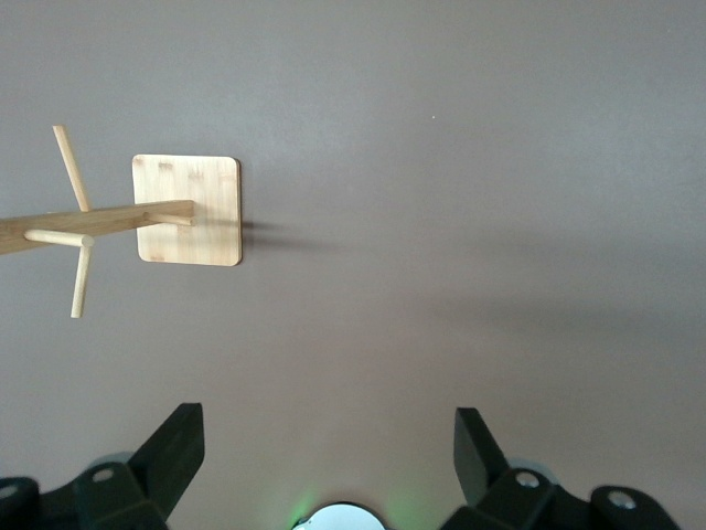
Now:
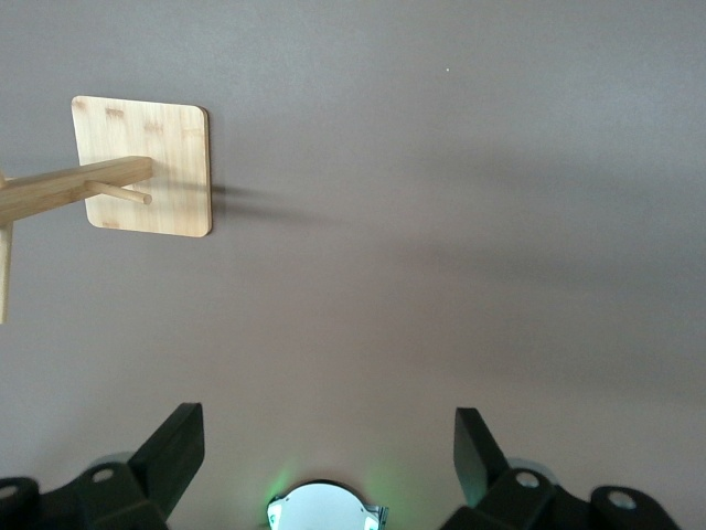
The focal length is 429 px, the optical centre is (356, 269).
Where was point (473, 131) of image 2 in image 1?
[460, 165]
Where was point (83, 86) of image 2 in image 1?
[142, 148]
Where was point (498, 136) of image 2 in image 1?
[481, 168]
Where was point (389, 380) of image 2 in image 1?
[403, 395]
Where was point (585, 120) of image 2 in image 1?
[554, 151]
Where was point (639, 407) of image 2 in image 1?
[646, 416]
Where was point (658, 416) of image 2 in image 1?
[666, 425]
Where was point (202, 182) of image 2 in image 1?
[234, 219]
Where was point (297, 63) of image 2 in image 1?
[311, 119]
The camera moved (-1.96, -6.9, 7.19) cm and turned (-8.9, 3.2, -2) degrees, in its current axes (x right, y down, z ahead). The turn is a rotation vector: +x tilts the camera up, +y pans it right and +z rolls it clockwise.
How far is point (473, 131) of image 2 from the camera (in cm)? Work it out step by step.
In image 1: (460, 165)
Lens distortion: small
Corrected for the turn = (460, 165) rotated by (8.9, -3.2, 2) degrees = (444, 96)
Shift in y = 96 − 131 = -35 px
Pixels from centre = 96 − 269 = -173 px
Depth = (focal length × move down − pixels from centre × move ahead) ÷ shift = (429 × (-6.9) − (-173) × 7.19) ÷ (-35) = (-2960.1 − (-1243.87)) ÷ (-35) = -1716.23 ÷ (-35) = 49.0 cm
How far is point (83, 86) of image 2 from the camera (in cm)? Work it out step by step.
In image 1: (142, 148)
Lens distortion: small
Corrected for the turn = (142, 148) rotated by (8.9, -3.2, 2) degrees = (103, 58)
Shift in y = 58 − 86 = -28 px
Pixels from centre = 58 − 269 = -211 px
Depth = (focal length × move down − pixels from centre × move ahead) ÷ shift = (429 × (-6.9) − (-211) × 7.19) ÷ (-28) = (-2960.1 − (-1517.09)) ÷ (-28) = -1443.01 ÷ (-28) = 51.5 cm
